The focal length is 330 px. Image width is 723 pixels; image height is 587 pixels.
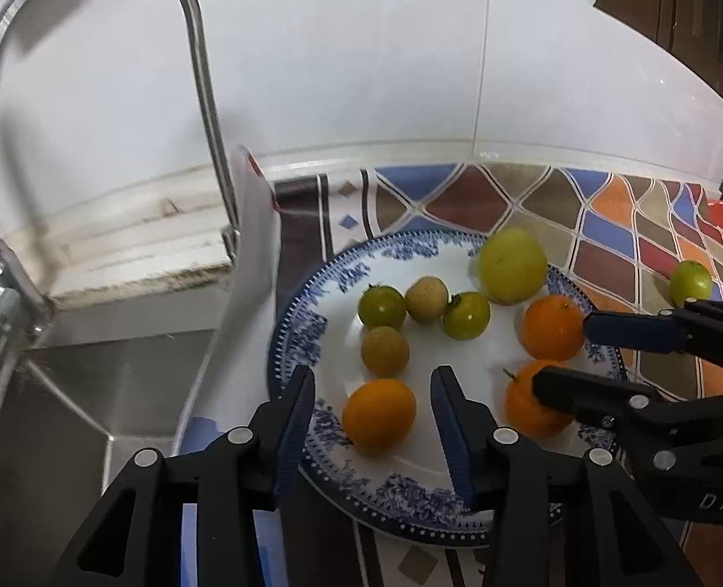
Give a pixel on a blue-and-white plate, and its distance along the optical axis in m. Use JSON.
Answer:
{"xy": [322, 318], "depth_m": 0.201}

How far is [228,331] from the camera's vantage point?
0.538 ft

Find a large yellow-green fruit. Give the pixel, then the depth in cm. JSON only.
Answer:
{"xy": [513, 264], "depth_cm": 18.8}

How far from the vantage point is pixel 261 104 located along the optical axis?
0.239 meters

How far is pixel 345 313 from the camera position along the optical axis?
207 mm

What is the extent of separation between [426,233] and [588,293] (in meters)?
0.145

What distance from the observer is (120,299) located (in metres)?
0.251

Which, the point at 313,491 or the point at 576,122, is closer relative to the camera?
the point at 313,491

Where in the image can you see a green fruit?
(690,283)

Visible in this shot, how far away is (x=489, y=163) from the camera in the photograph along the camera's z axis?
0.946 ft

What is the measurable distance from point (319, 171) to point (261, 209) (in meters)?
0.069

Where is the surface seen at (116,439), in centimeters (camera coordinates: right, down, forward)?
(-32.1, 19.0, 31.1)

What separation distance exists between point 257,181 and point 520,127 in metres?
0.267

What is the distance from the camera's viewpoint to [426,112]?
267 millimetres

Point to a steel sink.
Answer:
(80, 382)

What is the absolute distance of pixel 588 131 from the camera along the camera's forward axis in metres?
0.292

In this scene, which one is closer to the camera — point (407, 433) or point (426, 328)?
point (407, 433)

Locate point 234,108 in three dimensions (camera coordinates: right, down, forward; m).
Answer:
(-0.110, -0.158, 0.235)

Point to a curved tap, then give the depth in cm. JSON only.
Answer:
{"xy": [198, 60], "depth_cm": 13.2}

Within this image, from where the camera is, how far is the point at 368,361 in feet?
0.558

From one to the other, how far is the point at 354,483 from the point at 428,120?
0.960ft

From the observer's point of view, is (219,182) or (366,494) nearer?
(366,494)

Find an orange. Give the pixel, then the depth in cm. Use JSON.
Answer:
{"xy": [379, 415], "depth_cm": 13.3}
